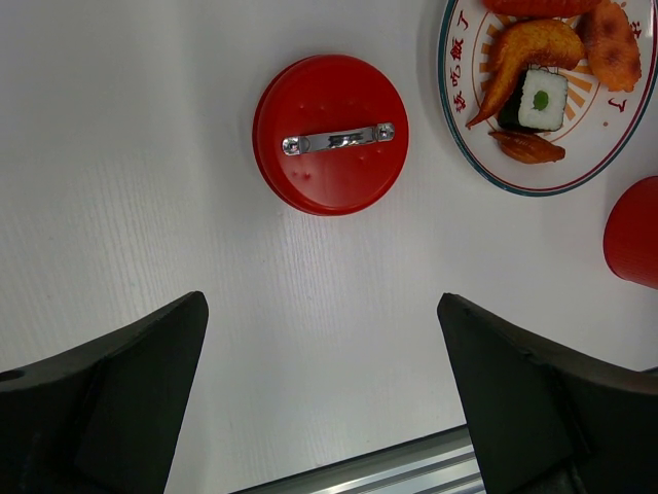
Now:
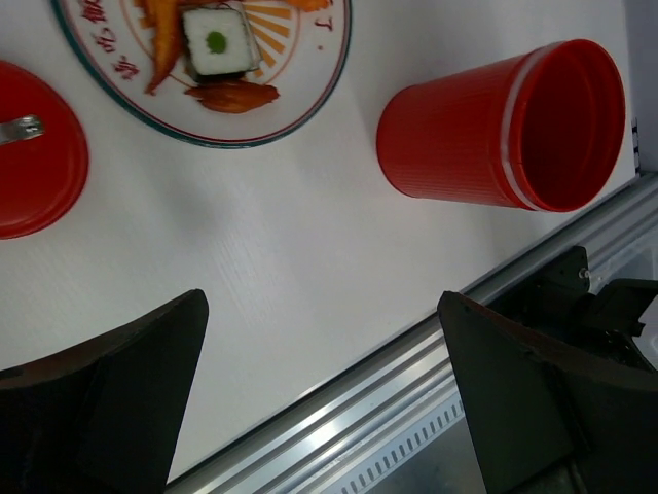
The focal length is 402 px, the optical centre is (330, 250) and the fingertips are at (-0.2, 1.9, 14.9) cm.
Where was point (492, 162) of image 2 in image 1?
out of view
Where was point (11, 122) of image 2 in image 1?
[377, 126]
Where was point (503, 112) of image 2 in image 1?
out of view
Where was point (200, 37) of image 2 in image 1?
[532, 93]
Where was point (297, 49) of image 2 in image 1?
[583, 120]
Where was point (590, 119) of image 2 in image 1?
out of view
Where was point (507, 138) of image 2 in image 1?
out of view
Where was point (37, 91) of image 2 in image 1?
[399, 104]
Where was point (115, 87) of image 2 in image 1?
[452, 115]
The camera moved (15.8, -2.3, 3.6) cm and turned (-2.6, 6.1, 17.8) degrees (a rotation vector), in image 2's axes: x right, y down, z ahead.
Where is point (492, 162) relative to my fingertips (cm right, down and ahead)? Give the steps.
Match in image 1: out of view, so can't triangulate
Depth by eye ~ 25.1 cm
Right of the camera = (x - centre x) * depth / focal length = (492 - 330) * 25.1 / 402 = 10.1 cm
Down from the camera = (y - centre y) * depth / focal length = (162 - 250) * 25.1 / 402 = -5.5 cm
From the fingertips = (right, down, depth) - fingertips = (10.1, -5.5, 25.1) - (-0.2, 1.9, 14.9) = (10.3, -7.4, 10.2) cm
Between the fingers? no
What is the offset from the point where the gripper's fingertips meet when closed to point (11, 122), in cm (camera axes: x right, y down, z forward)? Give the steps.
Match in image 1: (377, 126)
Lens distortion: small
Without the rotation = (377, 126) rotated by (2.6, -6.1, -17.8) degrees = (292, 104)
Disparity in x = 292 - 11 = 281 px
Pixels from centre = 292 - 330 = -38 px
Depth = (focal length * move right - pixels from centre * move ahead) / disparity = (402 * 15.8 - (-38) * 3.6) / 281 = (6351.6 - (-136.8)) / 281 = 6488.4 / 281 = 23.1 cm
Right of the camera ~ -18.6 cm
Down from the camera ~ -7.4 cm
From the fingertips = (right, down, depth) - fingertips = (-18.6, -7.4, 23.1) - (-0.2, 1.9, 14.9) = (-18.4, -9.3, 8.2) cm
Between the fingers? no
